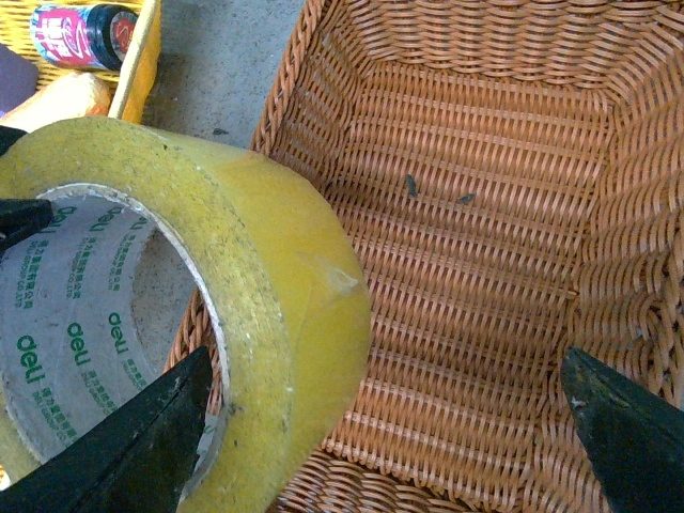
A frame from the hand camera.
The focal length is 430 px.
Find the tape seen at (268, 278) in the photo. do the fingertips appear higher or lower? lower
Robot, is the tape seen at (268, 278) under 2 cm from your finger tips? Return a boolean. false
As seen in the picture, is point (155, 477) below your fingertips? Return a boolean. true
